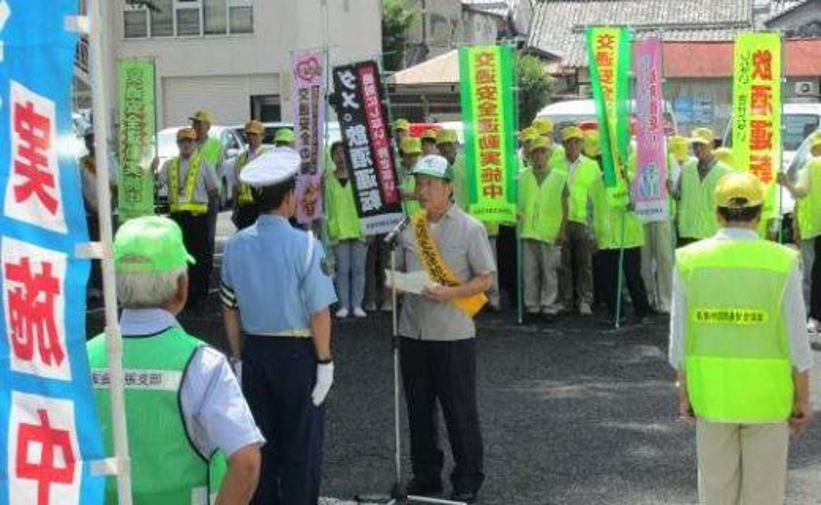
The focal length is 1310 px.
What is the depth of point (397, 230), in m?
6.94
